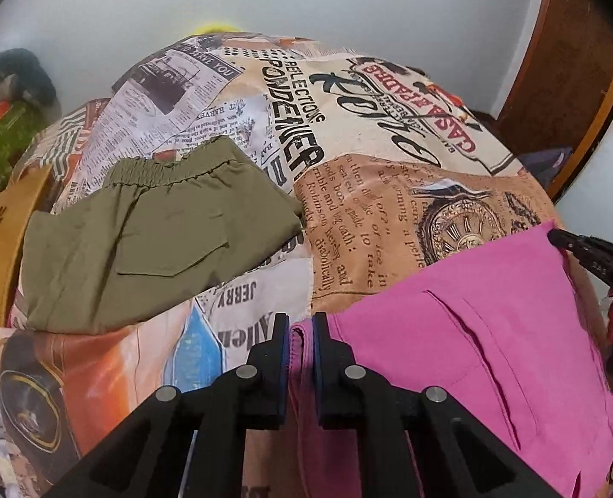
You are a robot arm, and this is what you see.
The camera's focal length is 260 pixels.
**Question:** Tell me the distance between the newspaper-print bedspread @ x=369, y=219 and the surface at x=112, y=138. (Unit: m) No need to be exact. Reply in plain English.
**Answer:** Approximately 0.40 m.

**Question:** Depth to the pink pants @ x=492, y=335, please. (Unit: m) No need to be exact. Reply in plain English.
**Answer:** Somewhere near 0.12 m.

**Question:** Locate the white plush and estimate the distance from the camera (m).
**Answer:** This image doesn't seem to have a white plush in it.

